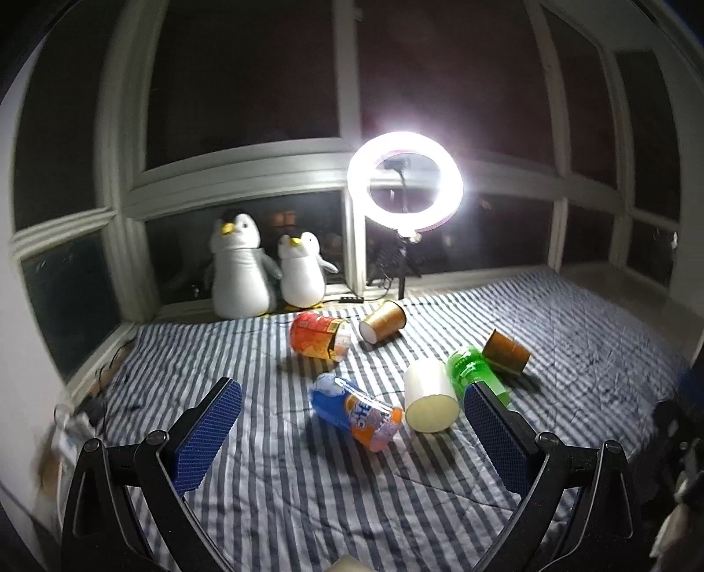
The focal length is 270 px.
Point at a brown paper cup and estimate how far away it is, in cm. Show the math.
Position in the image: (387, 318)
Opposite edges: (364, 339), (402, 307)
Apparent size = sqrt((402 - 364)**2 + (339 - 307)**2) = 50 px
Actual size ~ 10.4 cm
Distance from the camera = focal length * actual size / apparent size = 270 * 10.4 / 50 = 56.2 cm
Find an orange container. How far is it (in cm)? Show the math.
Position in the image: (313, 336)
Opposite edges: (290, 330), (351, 343)
Apparent size = sqrt((351 - 290)**2 + (343 - 330)**2) = 62 px
Actual size ~ 11.8 cm
Distance from the camera = focal length * actual size / apparent size = 270 * 11.8 / 62 = 51.4 cm
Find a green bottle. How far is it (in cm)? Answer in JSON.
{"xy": [467, 366], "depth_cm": 38.9}
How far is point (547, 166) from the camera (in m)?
0.815
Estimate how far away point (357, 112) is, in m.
0.614
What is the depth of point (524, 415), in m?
0.337
